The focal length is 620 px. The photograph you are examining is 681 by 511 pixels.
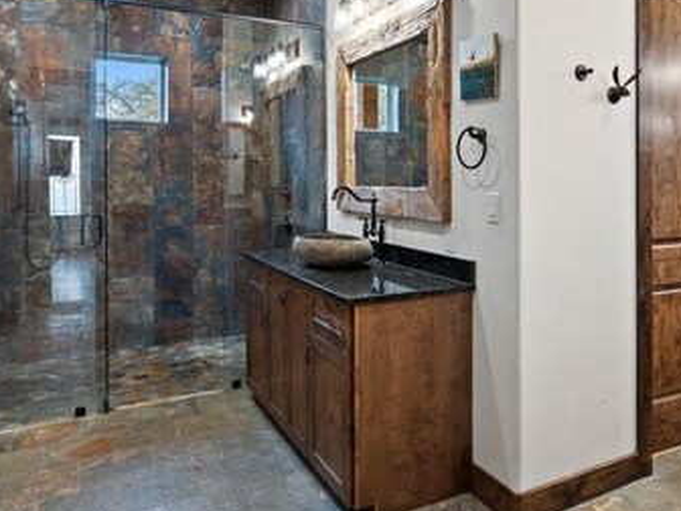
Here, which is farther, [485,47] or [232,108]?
[232,108]

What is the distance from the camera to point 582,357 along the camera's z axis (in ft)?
8.08

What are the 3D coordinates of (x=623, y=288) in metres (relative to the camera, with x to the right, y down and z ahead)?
(1.22, 0.15, 2.53)

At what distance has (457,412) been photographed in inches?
102

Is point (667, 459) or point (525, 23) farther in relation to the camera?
point (667, 459)

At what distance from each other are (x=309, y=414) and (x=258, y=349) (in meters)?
0.89

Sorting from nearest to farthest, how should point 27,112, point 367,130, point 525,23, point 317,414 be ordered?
point 525,23 → point 317,414 → point 367,130 → point 27,112

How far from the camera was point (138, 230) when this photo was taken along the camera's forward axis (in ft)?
16.6

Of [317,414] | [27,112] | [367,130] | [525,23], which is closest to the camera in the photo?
[525,23]

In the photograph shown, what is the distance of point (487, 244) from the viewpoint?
8.11 feet

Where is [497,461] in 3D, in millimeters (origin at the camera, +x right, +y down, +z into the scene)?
(635, 810, 2474)

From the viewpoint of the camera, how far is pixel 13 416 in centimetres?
384

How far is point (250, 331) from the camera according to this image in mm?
3865

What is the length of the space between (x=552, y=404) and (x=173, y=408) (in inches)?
91.4

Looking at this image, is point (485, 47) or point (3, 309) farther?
point (3, 309)

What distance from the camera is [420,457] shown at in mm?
2559

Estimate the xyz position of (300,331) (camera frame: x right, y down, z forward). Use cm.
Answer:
(-16, 34, 295)

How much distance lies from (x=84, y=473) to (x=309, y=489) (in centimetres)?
106

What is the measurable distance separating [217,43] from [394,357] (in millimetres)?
3347

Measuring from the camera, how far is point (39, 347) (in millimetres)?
4712

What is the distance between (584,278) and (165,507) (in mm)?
1930

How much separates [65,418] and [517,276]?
9.07ft

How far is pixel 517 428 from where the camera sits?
2.36 meters
